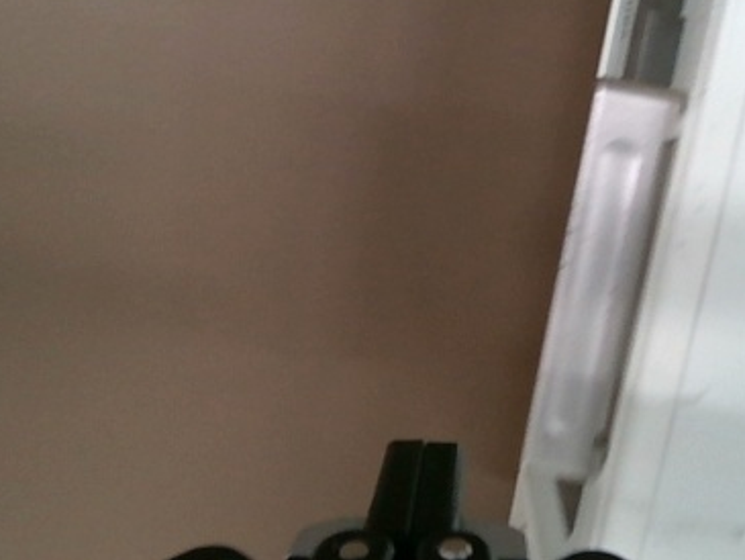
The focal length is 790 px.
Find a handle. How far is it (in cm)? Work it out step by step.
Location: (609, 264)
Opposite edges: (555, 476), (641, 89)
Apparent size = sqrt((641 - 555)**2 + (476 - 89)**2) = 396 px
Physical size ~ 13.1 cm
Distance from the camera = focal length * physical size / apparent size = 790 * 13.1 / 396 = 26.1 cm
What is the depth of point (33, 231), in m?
0.432
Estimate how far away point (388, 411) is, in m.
0.464
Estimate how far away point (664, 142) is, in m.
0.243
